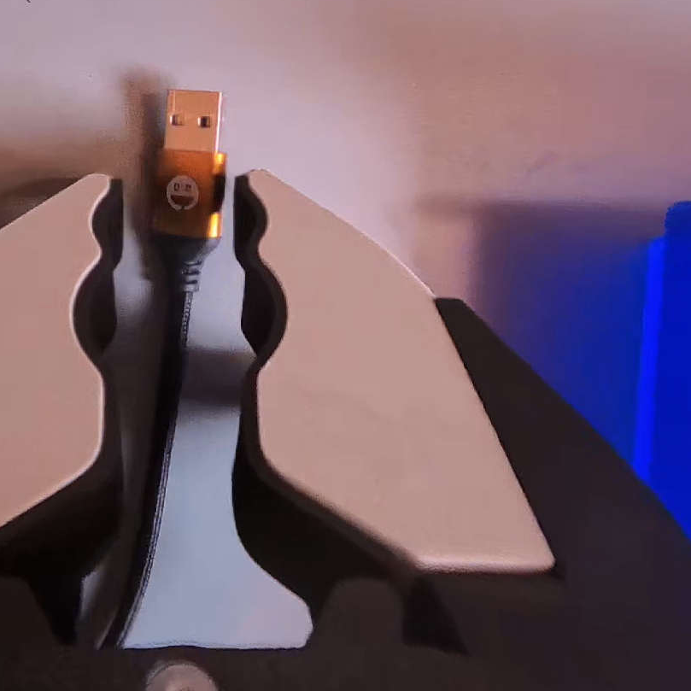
Which is nearer to the camera, would you say: pixel 654,670 or pixel 627,456?
Answer: pixel 654,670
How far off is pixel 579,427 from whoever took this picture? Report lengths in centimetres. Round it.
Answer: 9
Guess how far pixel 645,166 is from the lens. Report lengths in centimetres. Round it.
Answer: 18
depth from camera for pixel 561,642
Report lengths in centimetres. Round it.
Answer: 7
How much is the distance from pixel 561,642 to pixel 645,166? Report lengths in centimetres. Round it.
Answer: 14
how far away is pixel 627,456 from pixel 579,427
Report lengths in centimetres. Round it.
Answer: 11
